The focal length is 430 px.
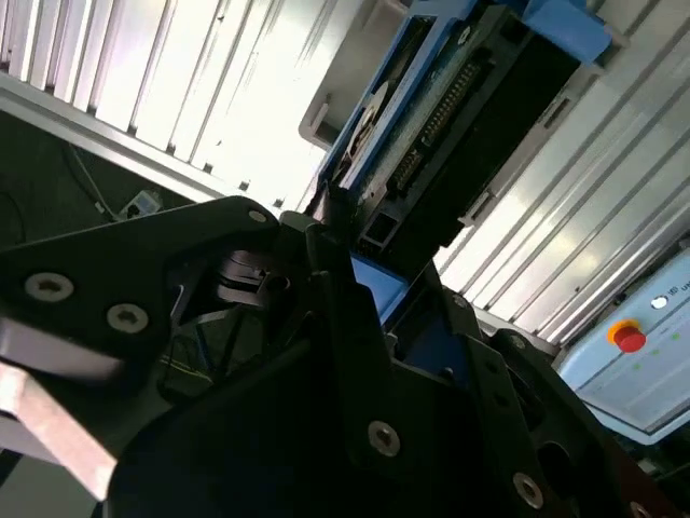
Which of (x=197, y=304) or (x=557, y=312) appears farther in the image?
(x=557, y=312)

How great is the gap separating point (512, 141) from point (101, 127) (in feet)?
1.392

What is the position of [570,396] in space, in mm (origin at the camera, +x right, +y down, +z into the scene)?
(56, 34, 103)

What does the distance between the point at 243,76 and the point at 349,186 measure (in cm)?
29.3

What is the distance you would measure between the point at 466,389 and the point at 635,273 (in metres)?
0.516

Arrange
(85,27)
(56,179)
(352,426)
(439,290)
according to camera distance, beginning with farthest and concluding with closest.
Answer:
(56,179)
(85,27)
(439,290)
(352,426)

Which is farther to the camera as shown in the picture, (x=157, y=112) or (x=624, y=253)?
(x=624, y=253)

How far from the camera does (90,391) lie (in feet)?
0.205

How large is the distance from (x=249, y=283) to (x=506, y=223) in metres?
0.412

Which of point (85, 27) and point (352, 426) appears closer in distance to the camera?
point (352, 426)

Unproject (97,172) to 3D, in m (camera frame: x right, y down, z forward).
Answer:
(-0.739, -0.256, 1.278)

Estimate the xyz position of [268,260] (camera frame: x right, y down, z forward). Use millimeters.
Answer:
(-18, 1, 106)

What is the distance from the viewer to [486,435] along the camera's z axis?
7.4 centimetres

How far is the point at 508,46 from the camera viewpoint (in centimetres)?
10.0

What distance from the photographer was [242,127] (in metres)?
0.417

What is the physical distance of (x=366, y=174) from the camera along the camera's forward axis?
0.147 metres

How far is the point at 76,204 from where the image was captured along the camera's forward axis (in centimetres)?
132.9

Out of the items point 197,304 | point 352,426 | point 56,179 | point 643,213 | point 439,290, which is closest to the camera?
point 352,426

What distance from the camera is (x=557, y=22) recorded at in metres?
0.093

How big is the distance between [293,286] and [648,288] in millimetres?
493

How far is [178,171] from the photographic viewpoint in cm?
43.7

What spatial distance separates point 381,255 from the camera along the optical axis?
12.5cm

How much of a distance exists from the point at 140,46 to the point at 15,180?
1230mm
